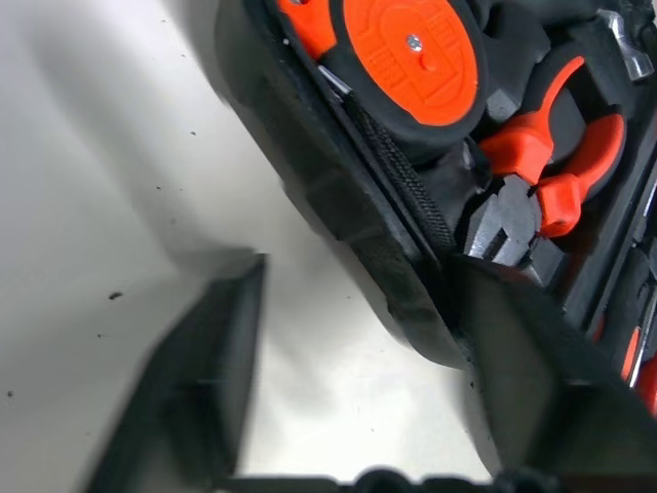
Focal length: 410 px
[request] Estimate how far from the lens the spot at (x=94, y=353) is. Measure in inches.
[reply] 3.5in
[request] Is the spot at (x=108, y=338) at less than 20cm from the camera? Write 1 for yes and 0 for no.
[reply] 1
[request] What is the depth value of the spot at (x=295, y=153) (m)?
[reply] 0.106m
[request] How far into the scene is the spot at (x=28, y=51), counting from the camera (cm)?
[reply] 9.1cm
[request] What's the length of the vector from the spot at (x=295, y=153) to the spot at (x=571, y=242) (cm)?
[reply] 11.0cm
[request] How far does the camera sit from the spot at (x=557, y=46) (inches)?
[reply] 6.0in
